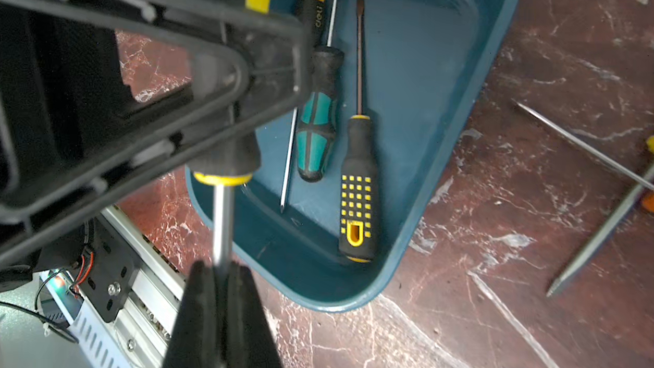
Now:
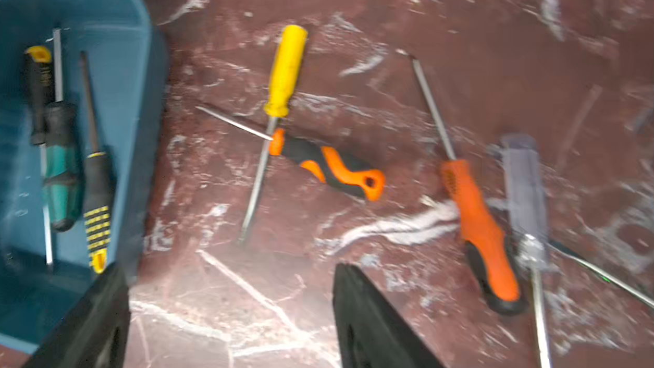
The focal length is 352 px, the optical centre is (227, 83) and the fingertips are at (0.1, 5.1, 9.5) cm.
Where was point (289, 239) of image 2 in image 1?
[636, 329]
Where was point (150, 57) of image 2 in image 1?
[506, 27]
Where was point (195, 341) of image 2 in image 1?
out of view
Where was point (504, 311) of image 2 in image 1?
out of view
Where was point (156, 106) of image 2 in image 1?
[475, 89]
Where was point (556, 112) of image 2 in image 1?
out of view
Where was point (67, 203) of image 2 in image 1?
[322, 156]
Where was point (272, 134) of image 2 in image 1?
out of view
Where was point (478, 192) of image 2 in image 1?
out of view
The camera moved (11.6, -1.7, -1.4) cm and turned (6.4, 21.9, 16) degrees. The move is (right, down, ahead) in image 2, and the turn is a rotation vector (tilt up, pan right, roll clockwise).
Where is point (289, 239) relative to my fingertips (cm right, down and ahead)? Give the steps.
Same point in image 1: (636, 329)
Lens distortion: small
Without the rotation = (636, 329) rotated by (-6.4, -21.9, -16) degrees = (461, 226)
Disparity in x = 461 - 289 = 172 px
Pixels from centre = 461 - 227 = 234 px
Depth = (focal length · move right - pixels from centre · move ahead) / disparity = (352 · 11.6 - 234 · (-1.4)) / 172 = (4083.2 - (-327.6)) / 172 = 4410.8 / 172 = 25.6 cm
Right of the camera ≈ 4.5 cm
Down from the camera ≈ 10.6 cm
Offset = (right, down, depth) - fingertips = (4.5, 10.6, 25.6) - (0.1, 5.1, 9.5) = (4.4, 5.5, 16.1) cm
Would the fingertips close on that exact spot? no
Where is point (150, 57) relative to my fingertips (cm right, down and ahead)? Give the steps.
Same point in image 1: (506, 27)
Lens distortion: small
Without the rotation = (506, 27) rotated by (-6.4, -21.9, -16) degrees = (315, 29)
Disparity in x = 315 - 150 = 165 px
Pixels from centre = 315 - 227 = 88 px
Depth = (focal length · move right - pixels from centre · move ahead) / disparity = (352 · 11.6 - 88 · (-1.4)) / 165 = (4083.2 - (-123.2)) / 165 = 4206.4 / 165 = 25.5 cm
Right of the camera = (x - centre x) · depth / focal length = (150 - 227) · 25.5 / 352 = -5.6 cm
Down from the camera = (y - centre y) · depth / focal length = (57 - 83) · 25.5 / 352 = -1.9 cm
Offset = (right, down, depth) - fingertips = (-5.6, -1.9, 25.5) - (0.1, 5.1, 9.5) = (-5.7, -7.0, 16.0) cm
Would the fingertips close on that exact spot? no
